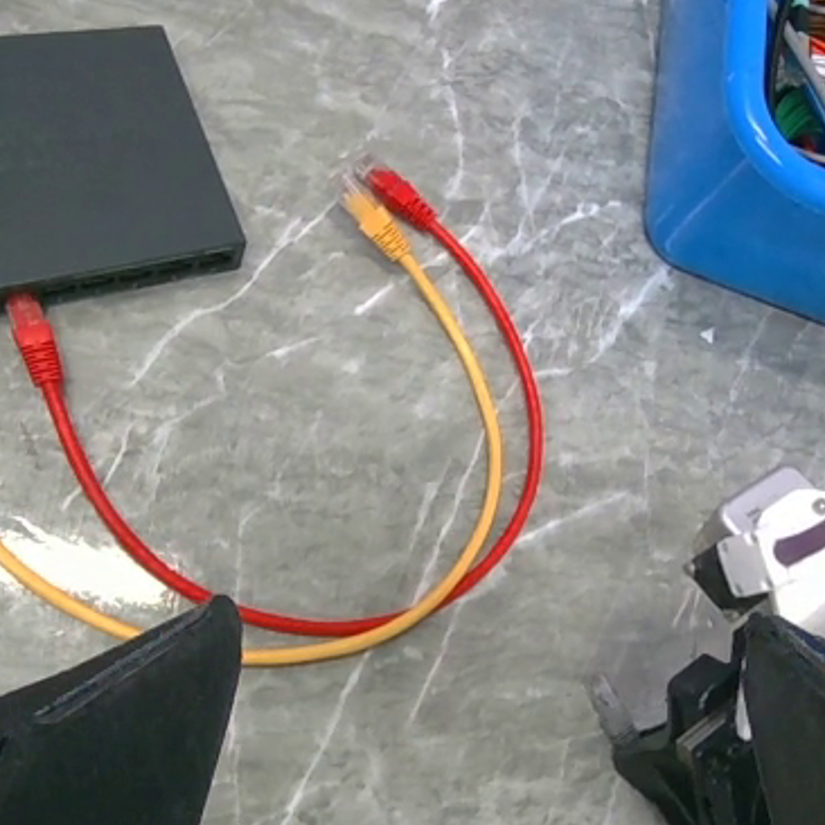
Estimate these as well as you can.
If you had to point to where the red plug at pixel <34, 332> isn't, would you point right or left of centre?
Answer:
right
From the camera's perspective, if the gripper moves sideways to knock the red plug at pixel <34, 332> aside, is the gripper side farthest from the red plug at pixel <34, 332> its right or left?
Answer:
right
